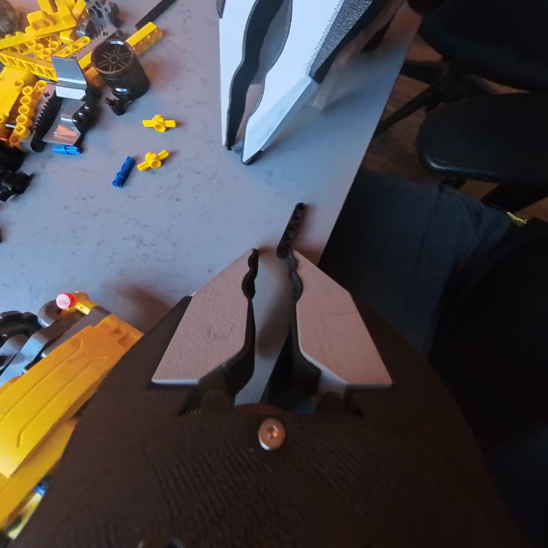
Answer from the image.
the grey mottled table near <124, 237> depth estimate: 15.7 centimetres
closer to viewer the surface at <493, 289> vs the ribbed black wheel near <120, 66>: The ribbed black wheel near <120, 66>
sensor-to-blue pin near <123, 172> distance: 16.1 centimetres
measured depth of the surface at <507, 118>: 21.9 centimetres
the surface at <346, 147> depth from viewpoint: 17.1 centimetres
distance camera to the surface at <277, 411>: 14.2 centimetres
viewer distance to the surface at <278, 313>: 14.8 centimetres
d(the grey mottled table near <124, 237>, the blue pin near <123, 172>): 4.6 centimetres
